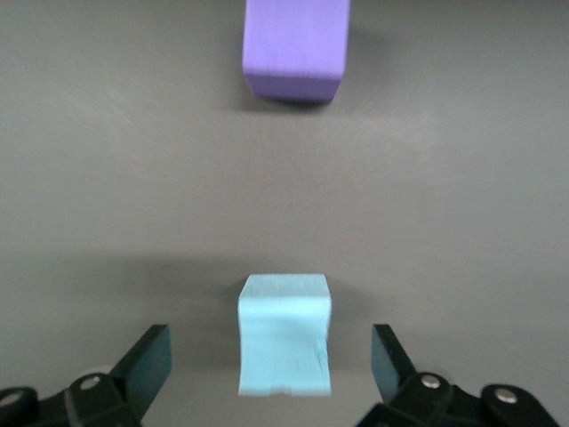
In this picture, how far from the camera is the purple block at (x=295, y=46)?
[A] 210 millimeters
[B] 135 millimeters
A
How far do you reckon point (x=256, y=363) is from the purple block at (x=295, y=46)?
[A] 189 millimeters
[B] 321 millimeters
[C] 65 millimeters
[D] 111 millimeters
A
need distance point (x=213, y=343) to the blue block at (x=284, y=342)
[A] 111 millimeters
[B] 236 millimeters
[C] 502 millimeters
A
How long would a straight line from point (x=63, y=283) to point (x=161, y=318) be?
[A] 39 millimeters
[B] 184 millimeters
[C] 84 millimeters
[D] 18 millimeters
C
Estimate the true distance between point (x=500, y=298) and point (x=196, y=143).
[A] 127 millimeters
[B] 59 millimeters
[C] 591 millimeters
[D] 274 millimeters
D
Depth comparison between point (x=63, y=283) and the blue block at (x=284, y=342): which is farther?
[A] point (x=63, y=283)
[B] the blue block at (x=284, y=342)
A
